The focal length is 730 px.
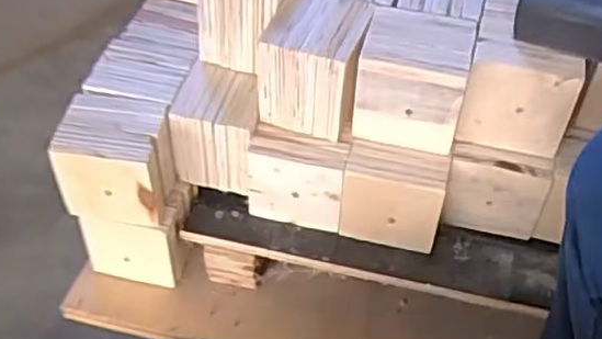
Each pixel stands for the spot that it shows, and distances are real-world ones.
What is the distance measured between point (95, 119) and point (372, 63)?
10.11 inches

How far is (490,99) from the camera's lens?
641mm

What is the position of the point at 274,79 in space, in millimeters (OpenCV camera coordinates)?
(-23, -79, 655)

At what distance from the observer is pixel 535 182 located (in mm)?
665

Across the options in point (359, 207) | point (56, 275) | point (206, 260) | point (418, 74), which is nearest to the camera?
point (418, 74)

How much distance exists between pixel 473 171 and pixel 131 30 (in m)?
0.375

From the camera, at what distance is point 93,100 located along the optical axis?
2.276ft

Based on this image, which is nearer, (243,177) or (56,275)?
(243,177)

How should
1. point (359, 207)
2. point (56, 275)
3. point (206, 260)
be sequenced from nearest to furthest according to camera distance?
1. point (359, 207)
2. point (206, 260)
3. point (56, 275)

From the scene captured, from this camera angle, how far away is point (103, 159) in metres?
0.645

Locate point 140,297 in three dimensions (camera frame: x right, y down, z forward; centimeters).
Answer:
(-16.5, 13.3, 75.1)

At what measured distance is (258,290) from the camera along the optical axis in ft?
2.487

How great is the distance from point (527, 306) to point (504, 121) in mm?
173

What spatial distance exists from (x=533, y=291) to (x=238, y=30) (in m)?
0.373

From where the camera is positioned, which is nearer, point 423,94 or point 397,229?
point 423,94

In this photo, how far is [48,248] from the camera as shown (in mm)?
988

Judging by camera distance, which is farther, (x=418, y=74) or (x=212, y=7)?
(x=212, y=7)

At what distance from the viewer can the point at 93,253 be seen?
29.08 inches

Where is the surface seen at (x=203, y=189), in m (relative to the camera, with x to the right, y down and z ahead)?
(-0.099, 0.021, 0.746)

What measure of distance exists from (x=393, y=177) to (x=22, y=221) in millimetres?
587

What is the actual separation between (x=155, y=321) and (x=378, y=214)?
251 mm

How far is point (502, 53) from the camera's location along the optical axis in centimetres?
62.9

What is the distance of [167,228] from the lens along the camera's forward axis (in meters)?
0.705
